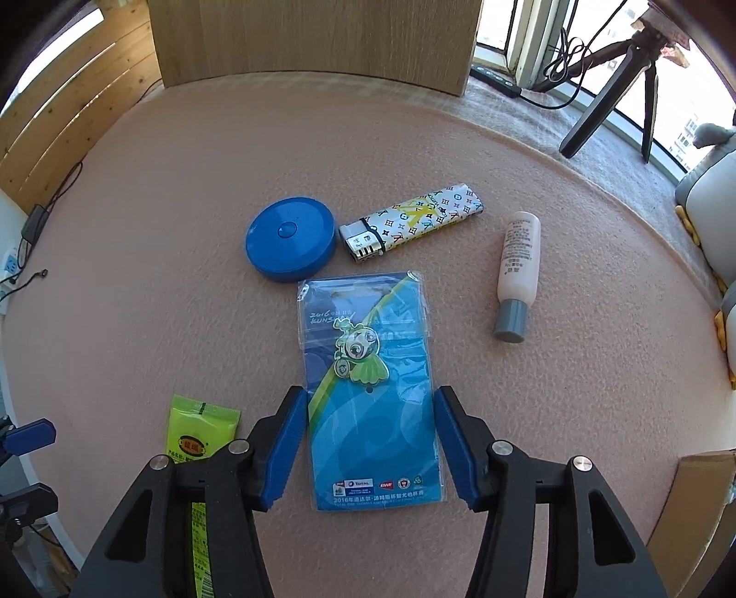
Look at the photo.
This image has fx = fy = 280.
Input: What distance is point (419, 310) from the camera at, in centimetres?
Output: 13.0 cm
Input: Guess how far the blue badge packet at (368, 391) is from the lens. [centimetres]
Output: 11.9 cm
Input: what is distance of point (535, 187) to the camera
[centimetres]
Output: 16.2 cm
